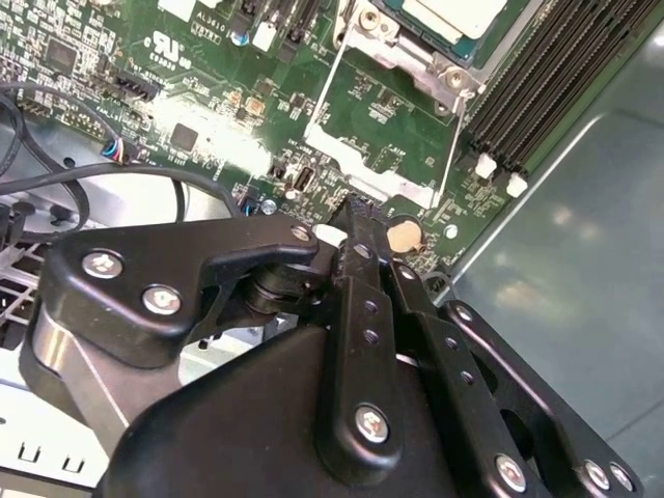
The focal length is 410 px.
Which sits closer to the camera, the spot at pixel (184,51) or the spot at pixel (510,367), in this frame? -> The spot at pixel (510,367)
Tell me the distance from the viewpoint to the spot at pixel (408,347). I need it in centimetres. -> 10.1 centimeters
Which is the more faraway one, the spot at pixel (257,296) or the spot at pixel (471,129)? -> The spot at pixel (471,129)
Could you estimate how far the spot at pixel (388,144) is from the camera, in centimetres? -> 20.3 centimeters
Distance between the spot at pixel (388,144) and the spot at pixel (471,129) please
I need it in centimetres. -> 4.0 centimeters
